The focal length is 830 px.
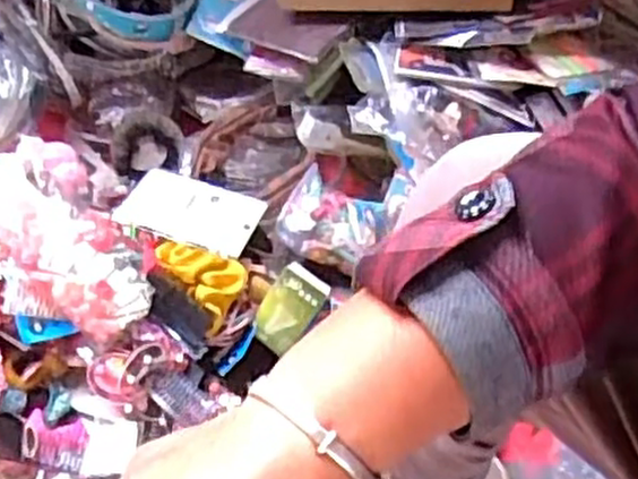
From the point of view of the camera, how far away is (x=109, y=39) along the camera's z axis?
1026mm

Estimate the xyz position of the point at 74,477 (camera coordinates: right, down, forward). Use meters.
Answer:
(-0.238, 0.231, 0.809)

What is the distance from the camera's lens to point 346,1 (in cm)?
96.2

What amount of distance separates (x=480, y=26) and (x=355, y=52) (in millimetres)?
141

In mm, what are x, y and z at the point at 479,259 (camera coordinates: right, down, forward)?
(62, 8, 318)

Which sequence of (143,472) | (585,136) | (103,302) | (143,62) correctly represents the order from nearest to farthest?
(143,472)
(585,136)
(103,302)
(143,62)

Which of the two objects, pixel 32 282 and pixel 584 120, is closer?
pixel 584 120

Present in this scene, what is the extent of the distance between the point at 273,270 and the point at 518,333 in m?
0.61

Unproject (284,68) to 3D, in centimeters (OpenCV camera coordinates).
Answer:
(-4.0, -20.2, 98.4)

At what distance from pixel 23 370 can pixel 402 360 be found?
0.68 meters

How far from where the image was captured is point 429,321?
30.4cm

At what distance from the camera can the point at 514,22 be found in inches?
35.75

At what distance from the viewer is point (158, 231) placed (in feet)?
2.90

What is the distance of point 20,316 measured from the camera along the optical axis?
844mm

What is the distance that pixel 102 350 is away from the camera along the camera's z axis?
0.84m

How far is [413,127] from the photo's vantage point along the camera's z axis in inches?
33.18

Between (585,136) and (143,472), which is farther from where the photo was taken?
(585,136)

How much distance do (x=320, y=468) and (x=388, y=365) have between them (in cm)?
4.4

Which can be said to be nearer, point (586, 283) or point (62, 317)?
point (586, 283)

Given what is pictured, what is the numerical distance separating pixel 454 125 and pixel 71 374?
0.48 meters

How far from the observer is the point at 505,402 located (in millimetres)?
317

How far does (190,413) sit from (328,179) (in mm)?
341

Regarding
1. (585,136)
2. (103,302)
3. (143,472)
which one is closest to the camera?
(143,472)
